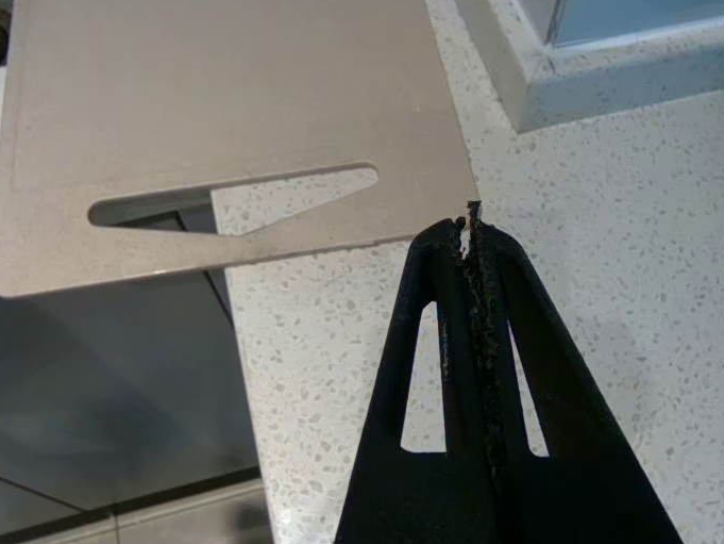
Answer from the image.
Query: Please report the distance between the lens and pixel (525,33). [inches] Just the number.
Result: 13.6
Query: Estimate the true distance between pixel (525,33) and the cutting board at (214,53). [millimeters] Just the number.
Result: 175
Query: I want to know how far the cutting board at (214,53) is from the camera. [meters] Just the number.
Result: 0.394
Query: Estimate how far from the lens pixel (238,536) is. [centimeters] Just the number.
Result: 118.2
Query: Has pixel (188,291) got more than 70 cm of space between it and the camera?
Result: Nope
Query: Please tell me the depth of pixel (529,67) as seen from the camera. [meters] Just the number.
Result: 0.340
